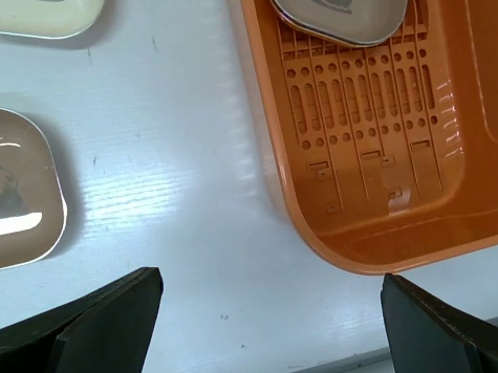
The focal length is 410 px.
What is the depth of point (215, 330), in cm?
45.5
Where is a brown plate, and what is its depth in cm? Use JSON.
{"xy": [6, 200], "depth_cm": 39.5}
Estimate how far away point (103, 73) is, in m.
0.409
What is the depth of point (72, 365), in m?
0.090
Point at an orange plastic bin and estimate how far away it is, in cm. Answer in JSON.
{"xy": [428, 146], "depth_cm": 47.8}
